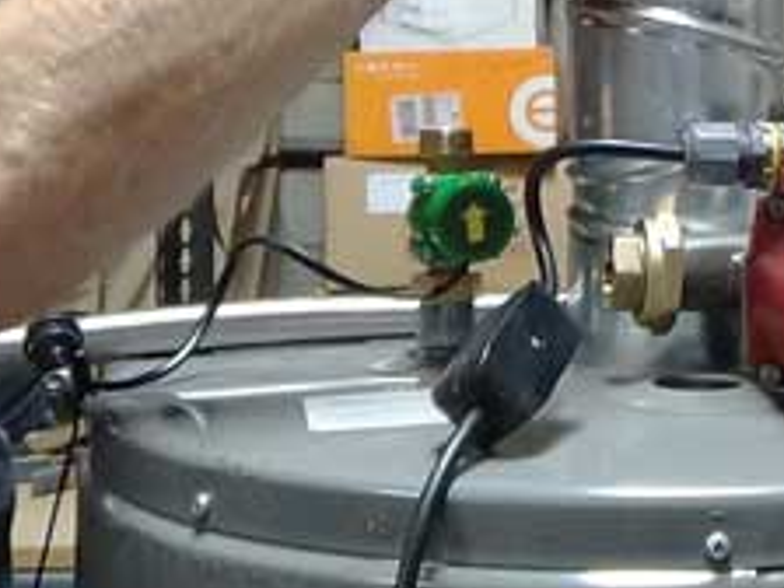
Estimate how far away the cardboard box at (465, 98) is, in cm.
200.4
